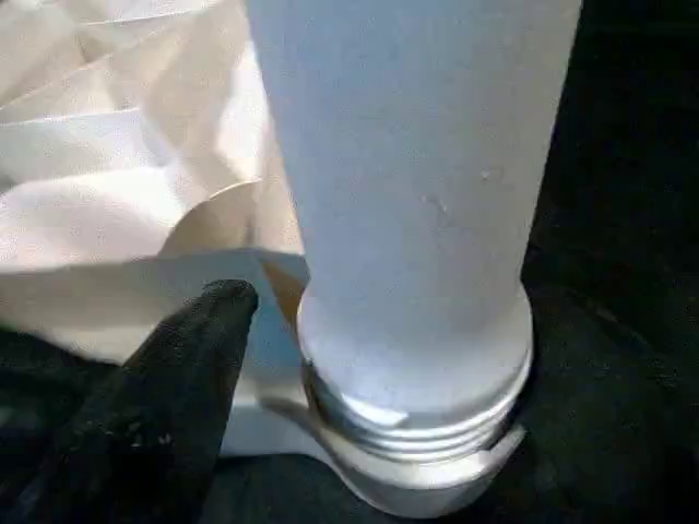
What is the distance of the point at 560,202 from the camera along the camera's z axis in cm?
24.1

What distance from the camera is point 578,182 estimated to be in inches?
9.91

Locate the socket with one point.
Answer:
(426,480)

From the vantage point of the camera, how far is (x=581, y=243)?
0.218 m

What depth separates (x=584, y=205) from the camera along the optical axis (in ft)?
0.779

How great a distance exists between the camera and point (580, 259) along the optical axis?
21.1 centimetres

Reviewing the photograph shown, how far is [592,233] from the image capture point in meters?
0.222
